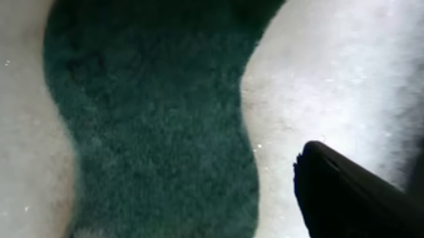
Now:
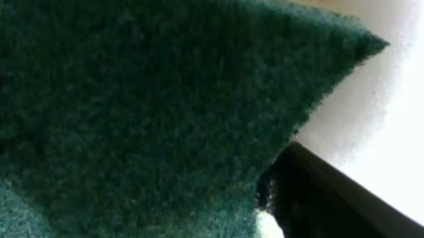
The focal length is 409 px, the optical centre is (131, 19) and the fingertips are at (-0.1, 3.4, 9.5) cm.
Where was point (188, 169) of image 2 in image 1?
[192, 71]
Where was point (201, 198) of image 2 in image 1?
[202, 92]
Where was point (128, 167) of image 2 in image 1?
[155, 70]
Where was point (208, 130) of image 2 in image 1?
[202, 45]
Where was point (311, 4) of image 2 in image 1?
out of view
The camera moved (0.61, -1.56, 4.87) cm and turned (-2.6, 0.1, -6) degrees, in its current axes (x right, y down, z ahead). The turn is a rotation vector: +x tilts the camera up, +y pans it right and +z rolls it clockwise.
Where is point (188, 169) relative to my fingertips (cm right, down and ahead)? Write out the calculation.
In image 1: (192, 71)
Lens distortion: small
With the camera's turn undone = (192, 71) rotated by (2.6, -0.1, 6) degrees = (186, 58)
Shift in y = 58 − 169 = -111 px
Pixels from centre = 58 − 19 = 39 px
Depth = (focal length × move down − pixels from centre × move ahead) ÷ shift = (409 × (-1.56) − 39 × 4.87) ÷ (-111) = (-638.04 − 189.93) ÷ (-111) = -827.97 ÷ (-111) = 7.5 cm
Right of the camera = (x − centre x) × depth ÷ focal length = (188 − 131) × 7.5 ÷ 409 = 1.0 cm
Down from the camera = (y − centre y) × depth ÷ focal length = (169 − 19) × 7.5 ÷ 409 = 2.8 cm
Offset = (right, down, depth) − fingertips = (1.0, 2.8, 7.5) − (-0.1, 3.4, 9.5) = (1.1, -0.6, -2.0) cm
Between the fingers? maybe
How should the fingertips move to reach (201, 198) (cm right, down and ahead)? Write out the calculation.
In image 1: (202, 92)
Lens distortion: small
With the camera's turn undone = (202, 92) rotated by (2.6, -0.1, 6) degrees = (194, 80)
Shift in y = 80 − 198 = -118 px
Pixels from centre = 80 − 19 = 61 px
Depth = (focal length × move down − pixels from centre × move ahead) ÷ shift = (409 × (-1.56) − 61 × 4.87) ÷ (-118) = (-638.04 − 297.07) ÷ (-118) = -935.11 ÷ (-118) = 7.9 cm
Right of the camera = (x − centre x) × depth ÷ focal length = (201 − 131) × 7.9 ÷ 409 = 1.4 cm
Down from the camera = (y − centre y) × depth ÷ focal length = (198 − 19) × 7.9 ÷ 409 = 3.5 cm
Offset = (right, down, depth) − fingertips = (1.4, 3.5, 7.9) − (-0.1, 3.4, 9.5) = (1.5, 0.1, -1.6) cm
Between the fingers? yes
